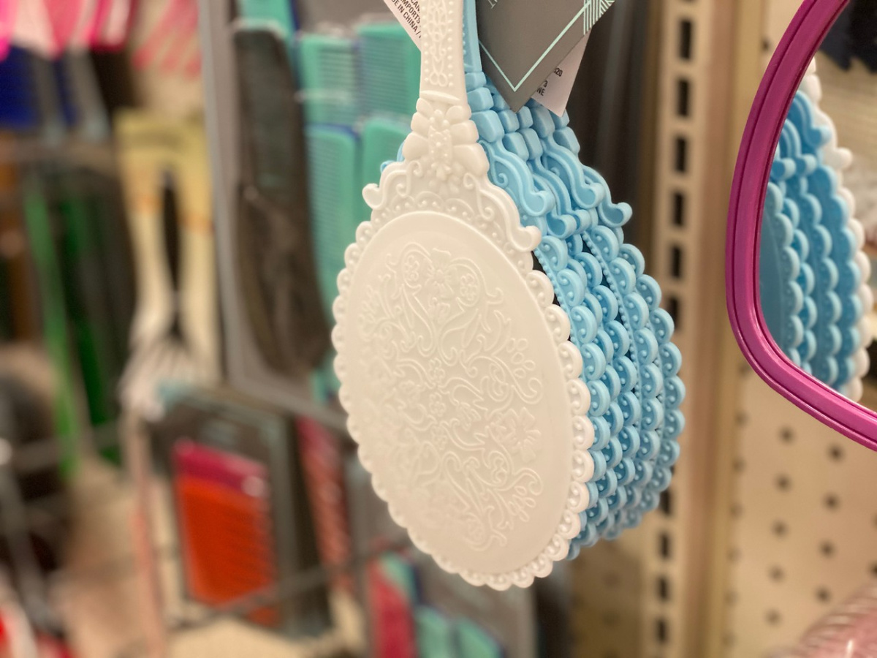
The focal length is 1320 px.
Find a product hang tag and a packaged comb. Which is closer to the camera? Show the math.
Product hang tag: at (561, 80), depth: about 45.3 cm
Packaged comb: at (242, 508), depth: about 87.0 cm
Comparison: 45.3 < 87.0
Closer: product hang tag
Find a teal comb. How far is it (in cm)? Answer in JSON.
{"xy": [332, 201], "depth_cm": 64.0}
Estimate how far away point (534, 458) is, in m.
0.456
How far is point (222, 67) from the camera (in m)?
0.654
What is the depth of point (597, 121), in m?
0.524
